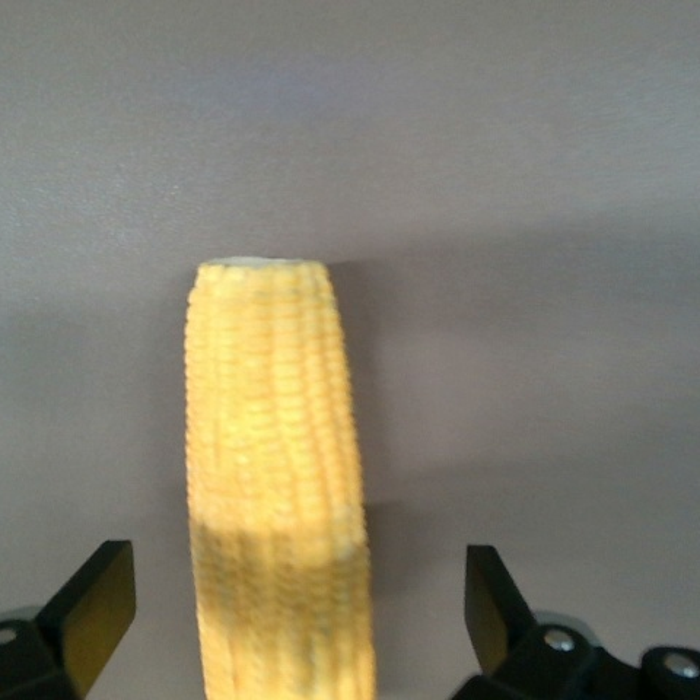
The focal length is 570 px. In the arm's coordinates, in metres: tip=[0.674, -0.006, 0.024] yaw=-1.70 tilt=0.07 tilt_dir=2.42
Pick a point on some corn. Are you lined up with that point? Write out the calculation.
Corn: pixel (277, 540)
Going straight down, the gripper lands at: (304, 557)
Offset right in the picture ≈ -0.004 m
Offset up in the picture ≈ 0.020 m
Picture right, in the arm's axes = (cos(yaw), sin(yaw)) = (cos(-1.70), sin(-1.70)) = (-0.129, -0.992)
Picture up, in the arm's axes = (-sin(yaw), cos(yaw)) = (0.992, -0.129)
Move = offset right × picture right + offset up × picture up = -0.004 × (-0.129, -0.992) + 0.020 × (0.992, -0.129) = (0.020, 0.001) m
New position = tip + move = (0.674, -0.006) + (0.020, 0.001) = (0.694, -0.005) m
Length of the move = √(0.020² + 0.001²) = 0.02002 m
Lined up (within 0.02 m)? 0.02002 ≥ 0.02, so no
